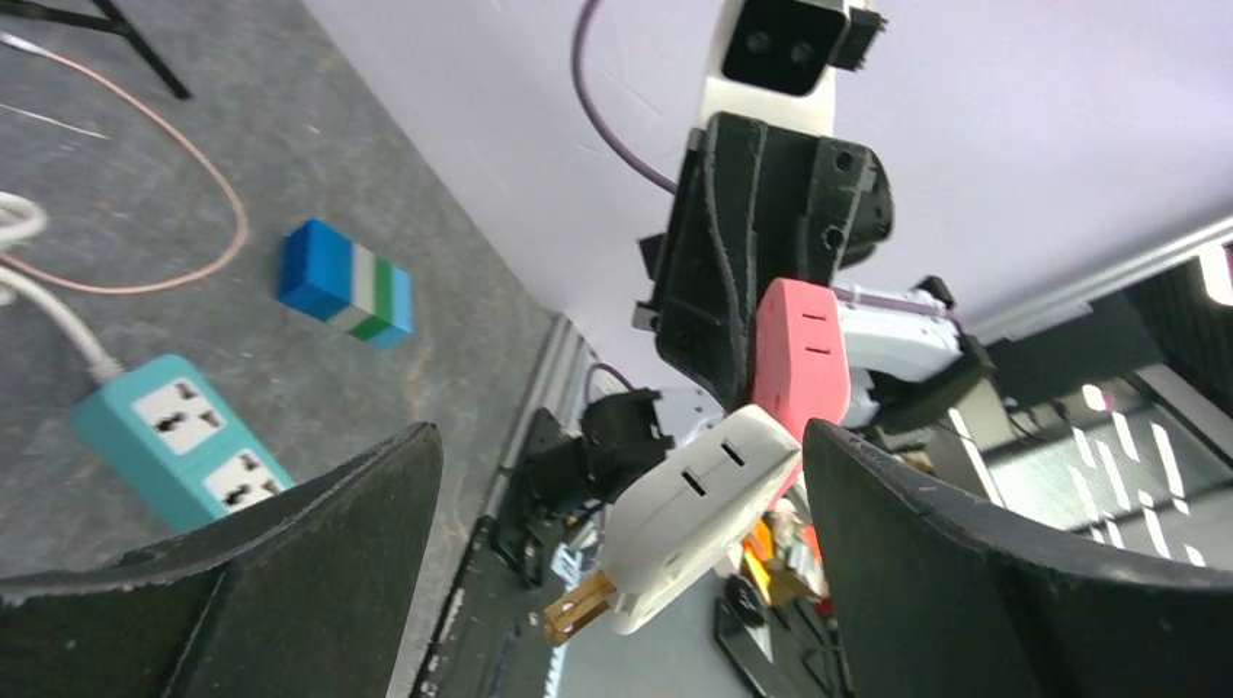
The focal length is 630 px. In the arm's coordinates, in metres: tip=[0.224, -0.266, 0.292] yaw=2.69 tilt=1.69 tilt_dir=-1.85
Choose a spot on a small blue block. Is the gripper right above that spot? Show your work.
Small blue block: pixel (346, 284)
Spot straight below the gripper: below the image
Gap right in the image ~ -0.001 m
Gap up in the image ~ 0.298 m
Image right, in the arm's axes = (cos(yaw), sin(yaw)) = (cos(2.69), sin(2.69)) = (-0.900, 0.436)
Image up, in the arm's axes = (-sin(yaw), cos(yaw)) = (-0.436, -0.900)
Move = gap right * image right + gap up * image up = -0.001 * (-0.900, 0.436) + 0.298 * (-0.436, -0.900) = (-0.129, -0.269) m
Goal = tip + move = (0.224, -0.266) + (-0.129, -0.269) = (0.095, -0.535) m
Distance to move = sqrt((-0.129)**2 + (-0.269)**2) = 0.298 m
Lined up (within 0.02 m)? 0.298 >= 0.02, so no
